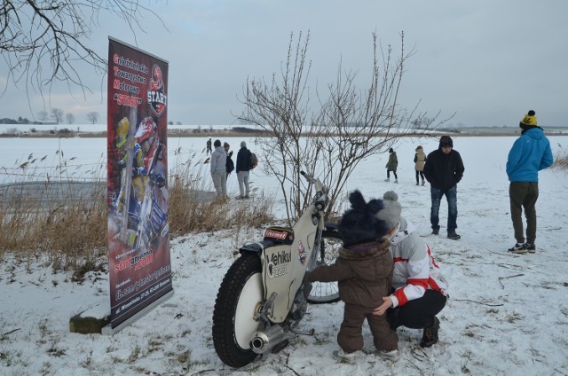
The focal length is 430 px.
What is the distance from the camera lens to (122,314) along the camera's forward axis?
11.3ft

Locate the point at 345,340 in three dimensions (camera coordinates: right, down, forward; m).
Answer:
(0.42, 1.05, 2.96)

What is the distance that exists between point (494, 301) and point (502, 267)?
1246 millimetres

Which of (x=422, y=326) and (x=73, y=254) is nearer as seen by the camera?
(x=422, y=326)

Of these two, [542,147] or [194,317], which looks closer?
[194,317]

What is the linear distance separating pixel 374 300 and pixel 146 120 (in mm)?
2315

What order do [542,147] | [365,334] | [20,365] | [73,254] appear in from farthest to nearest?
1. [542,147]
2. [73,254]
3. [365,334]
4. [20,365]

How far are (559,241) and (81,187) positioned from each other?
7446mm

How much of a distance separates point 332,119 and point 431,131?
4.85ft

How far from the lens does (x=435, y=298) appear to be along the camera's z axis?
314 centimetres

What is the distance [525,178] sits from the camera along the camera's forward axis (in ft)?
19.7

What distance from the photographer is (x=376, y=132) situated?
6016 mm

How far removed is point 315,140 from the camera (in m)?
6.35

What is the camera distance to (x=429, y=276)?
326 centimetres

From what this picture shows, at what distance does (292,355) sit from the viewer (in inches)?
121

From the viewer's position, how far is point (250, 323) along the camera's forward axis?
2842 mm

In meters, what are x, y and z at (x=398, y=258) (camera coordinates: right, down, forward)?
(0.84, 0.52, 3.18)

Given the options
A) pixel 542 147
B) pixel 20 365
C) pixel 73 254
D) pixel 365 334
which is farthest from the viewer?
pixel 542 147

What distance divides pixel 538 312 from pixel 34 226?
236 inches

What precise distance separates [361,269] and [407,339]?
95cm

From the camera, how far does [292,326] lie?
3285 mm

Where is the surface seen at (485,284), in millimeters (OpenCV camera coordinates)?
(2162, 1031, 4641)

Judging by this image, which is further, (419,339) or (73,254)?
(73,254)
